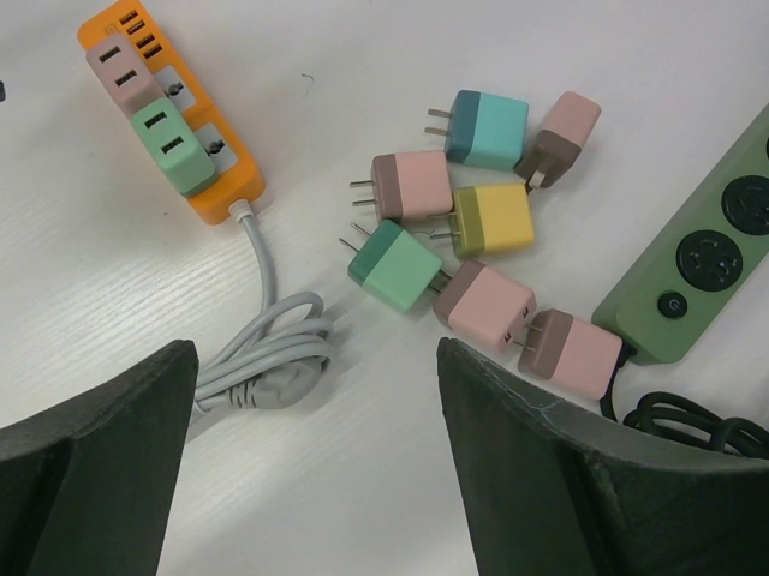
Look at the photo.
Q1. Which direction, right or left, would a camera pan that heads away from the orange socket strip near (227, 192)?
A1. right

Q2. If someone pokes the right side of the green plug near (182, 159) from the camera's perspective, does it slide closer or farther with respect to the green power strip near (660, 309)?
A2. farther

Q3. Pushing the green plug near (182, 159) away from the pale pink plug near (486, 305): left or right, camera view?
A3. left

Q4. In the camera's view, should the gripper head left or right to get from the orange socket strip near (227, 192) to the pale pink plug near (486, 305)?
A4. right

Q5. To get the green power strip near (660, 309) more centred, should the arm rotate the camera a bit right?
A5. yes

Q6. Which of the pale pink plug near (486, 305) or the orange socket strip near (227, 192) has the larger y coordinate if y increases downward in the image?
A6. the pale pink plug

